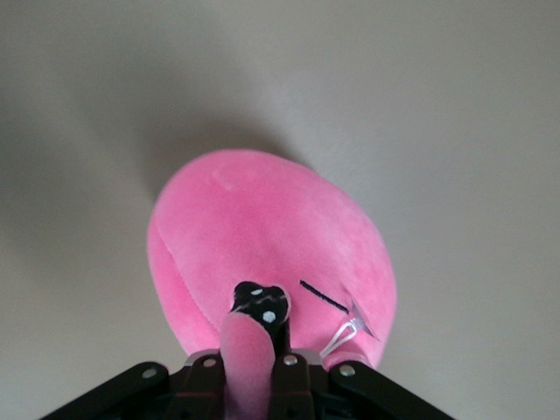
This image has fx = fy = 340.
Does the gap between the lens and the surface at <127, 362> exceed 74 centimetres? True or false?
False.
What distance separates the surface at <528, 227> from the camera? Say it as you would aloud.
Thirty-six centimetres.
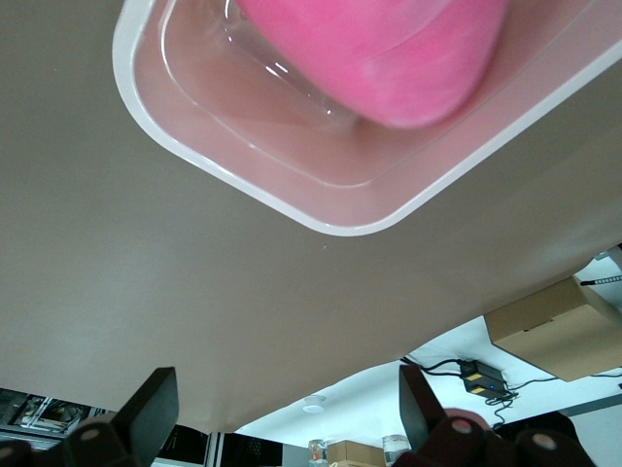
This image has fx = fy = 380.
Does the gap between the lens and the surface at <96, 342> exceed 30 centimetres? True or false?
True.
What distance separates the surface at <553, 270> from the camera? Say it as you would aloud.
Sixty centimetres.
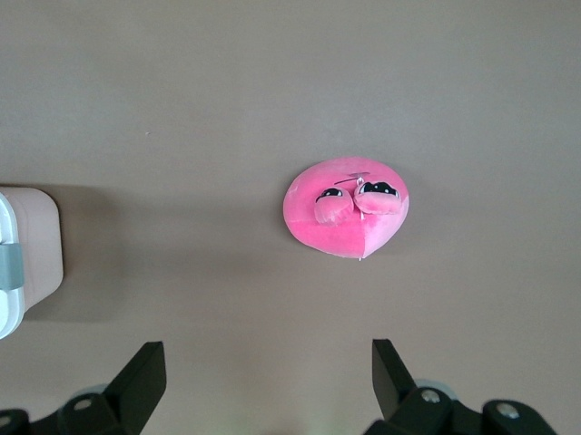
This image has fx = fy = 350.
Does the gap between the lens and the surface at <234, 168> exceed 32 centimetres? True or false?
True.
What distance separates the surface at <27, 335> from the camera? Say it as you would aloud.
Sixty-seven centimetres.
